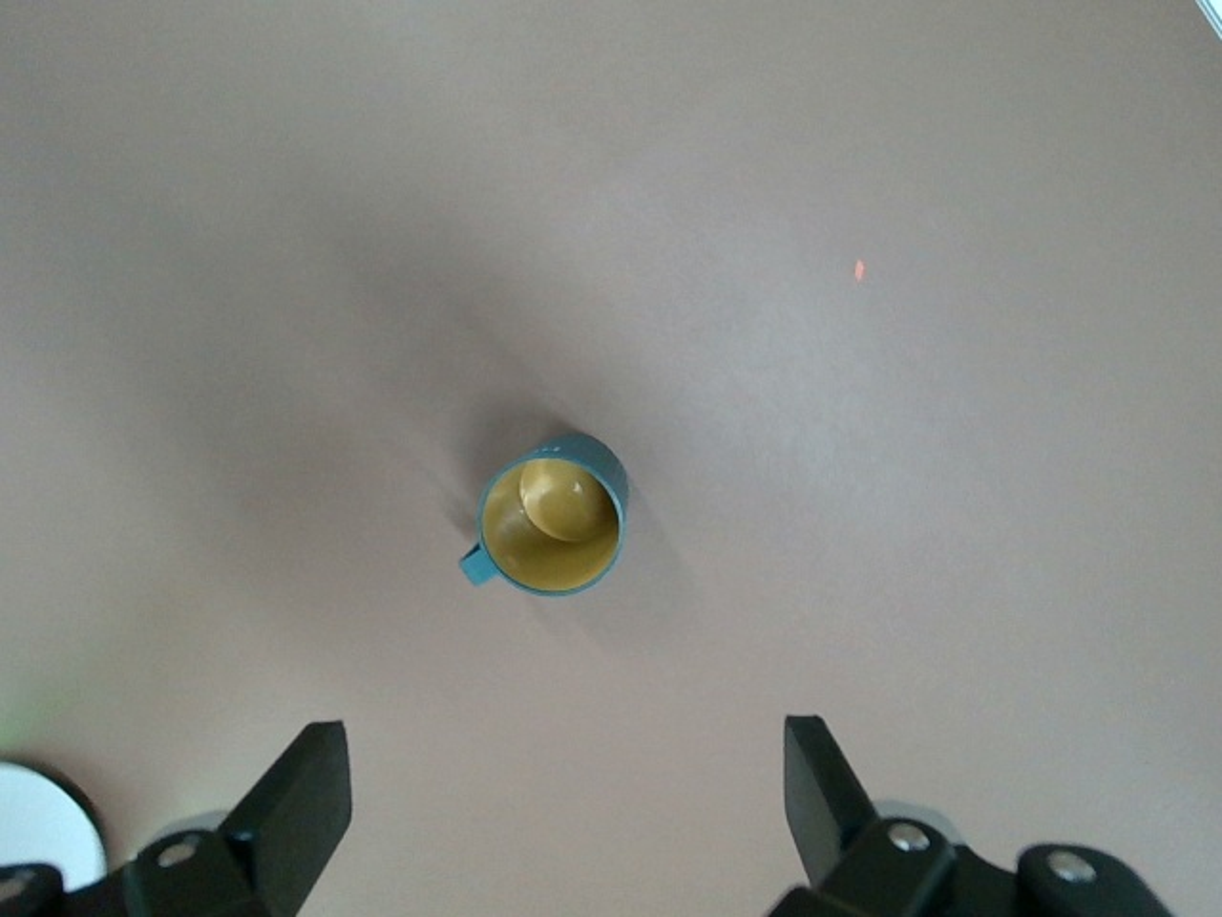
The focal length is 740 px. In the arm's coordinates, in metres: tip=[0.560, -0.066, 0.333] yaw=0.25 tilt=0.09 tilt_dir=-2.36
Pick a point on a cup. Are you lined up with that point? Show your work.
Cup: at (554, 507)
Going straight down, the gripper lands at: (633, 471)
Gap right in the image ≈ -0.051 m
Gap up in the image ≈ -0.022 m
Image right, in the arm's axes = (cos(yaw), sin(yaw)) = (cos(0.25), sin(0.25)) = (0.969, 0.247)
Image up, in the arm's axes = (-sin(yaw), cos(yaw)) = (-0.247, 0.969)
Move = gap right × image right + gap up × image up = -0.051 × (0.969, 0.247) + (-0.022) × (-0.247, 0.969) = (-0.044, -0.034) m
Goal = tip + move = (0.560, -0.066) + (-0.044, -0.034) = (0.516, -0.100) m
Length of the move = √((-0.044)² + (-0.034)²) = 0.056 m
Lined up (within 0.02 m)? 0.056 ≥ 0.02, so no
